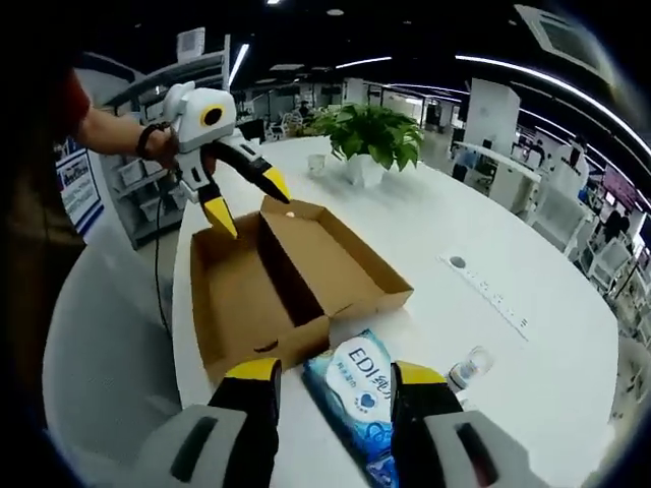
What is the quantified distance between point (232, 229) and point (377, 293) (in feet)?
0.797

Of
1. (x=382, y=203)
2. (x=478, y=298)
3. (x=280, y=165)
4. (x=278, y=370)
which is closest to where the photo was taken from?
(x=278, y=370)

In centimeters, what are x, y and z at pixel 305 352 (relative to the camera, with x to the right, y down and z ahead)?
(-3.7, 11.4, 25.5)

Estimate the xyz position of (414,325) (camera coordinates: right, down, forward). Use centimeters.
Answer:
(12.9, 10.3, 32.1)

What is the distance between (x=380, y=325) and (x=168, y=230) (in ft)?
8.476

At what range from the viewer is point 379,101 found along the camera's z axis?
4.992m

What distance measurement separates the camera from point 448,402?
59mm

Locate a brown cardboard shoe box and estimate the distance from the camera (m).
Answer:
(305,267), 0.301 m

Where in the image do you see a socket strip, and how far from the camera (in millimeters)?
[488,290], 375 millimeters

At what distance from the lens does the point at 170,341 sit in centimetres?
28.7

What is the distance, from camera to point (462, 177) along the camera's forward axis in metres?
3.128

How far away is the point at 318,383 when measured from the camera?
21.2cm

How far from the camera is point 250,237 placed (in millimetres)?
429

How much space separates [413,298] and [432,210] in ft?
1.264

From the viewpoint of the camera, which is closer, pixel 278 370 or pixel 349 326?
pixel 278 370

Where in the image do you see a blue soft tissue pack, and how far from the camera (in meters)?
(364, 391), 0.188 meters

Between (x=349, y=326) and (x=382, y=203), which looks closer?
(x=349, y=326)

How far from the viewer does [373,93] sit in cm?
485.7

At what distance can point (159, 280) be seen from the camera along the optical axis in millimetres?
378

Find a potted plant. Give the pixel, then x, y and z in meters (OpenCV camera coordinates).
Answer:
(366, 138), at (0.097, -0.379, 0.574)

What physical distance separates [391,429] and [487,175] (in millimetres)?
4579
